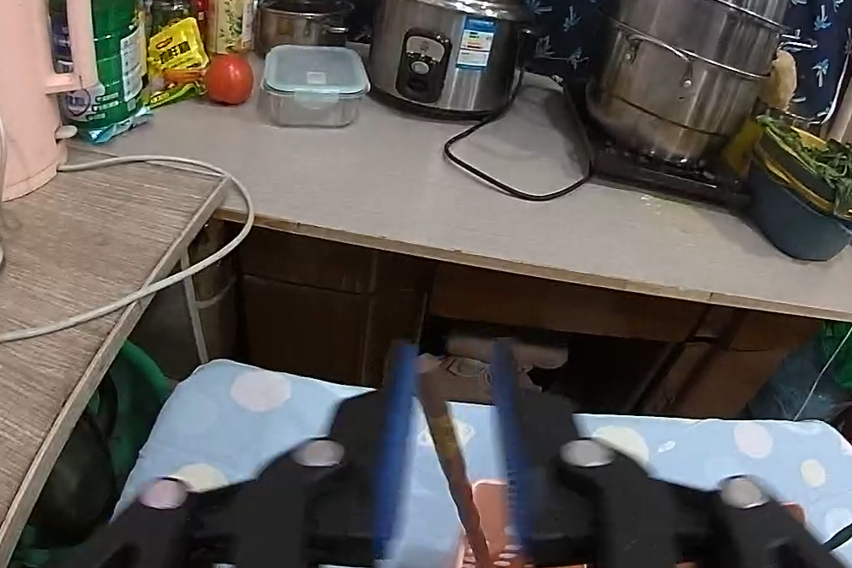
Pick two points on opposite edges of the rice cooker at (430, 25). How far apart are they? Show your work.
True size ≈ 23.5 cm
Endpoints: (373, 17), (525, 40)
Size in pixels = sqrt((525 - 373)^2 + (40 - 17)^2) = 154 px
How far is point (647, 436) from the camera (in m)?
0.41
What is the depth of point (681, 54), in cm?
62.2
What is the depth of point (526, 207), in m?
0.64
